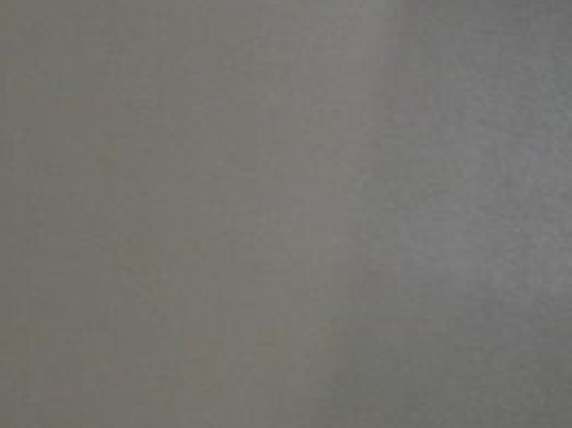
Q: depth from camera for the point at (324, 280)
Tell me briefly.
A: 0.378 metres from the camera.
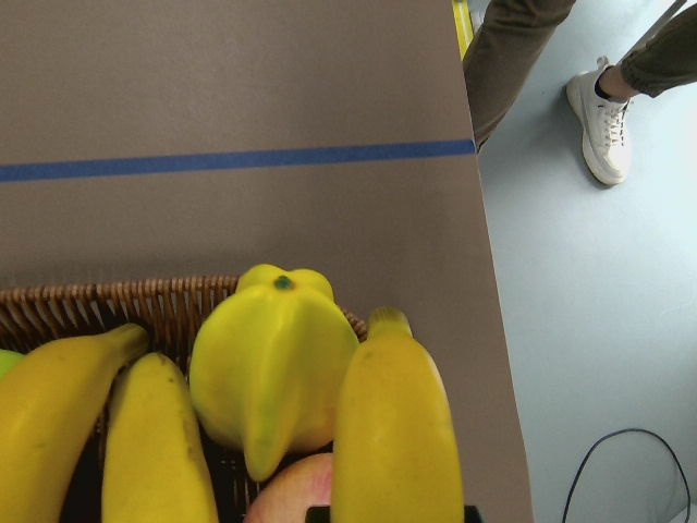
Q: depth from camera for the point at (441, 240)
Tell me briefly.
A: 0.301 metres from the camera.
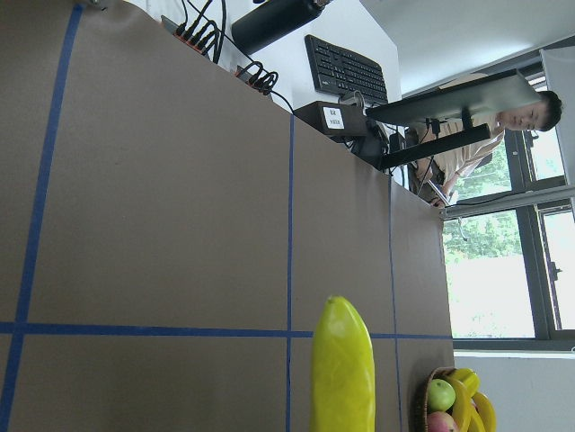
Q: depth from camera for the point at (361, 29)
Tell me briefly.
A: 1.405 metres from the camera.
